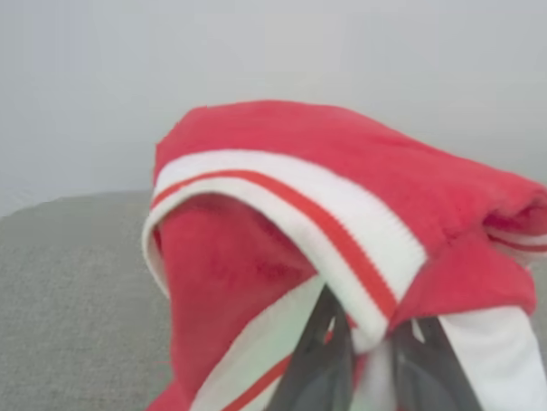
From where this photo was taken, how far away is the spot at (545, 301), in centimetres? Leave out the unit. 27.4
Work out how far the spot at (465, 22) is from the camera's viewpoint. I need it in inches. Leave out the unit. 15.4
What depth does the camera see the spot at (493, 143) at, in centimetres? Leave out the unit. 48.7
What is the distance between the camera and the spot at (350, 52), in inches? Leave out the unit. 17.1
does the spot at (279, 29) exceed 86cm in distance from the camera No.
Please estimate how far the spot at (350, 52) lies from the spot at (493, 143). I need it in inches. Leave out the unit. 8.1
